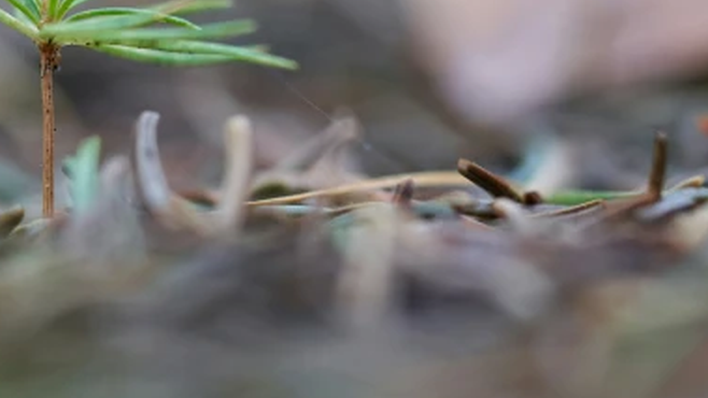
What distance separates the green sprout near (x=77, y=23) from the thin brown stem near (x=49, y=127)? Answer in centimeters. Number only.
1.2
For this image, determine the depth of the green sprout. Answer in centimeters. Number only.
21.2
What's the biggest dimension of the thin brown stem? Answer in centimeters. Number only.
1.9
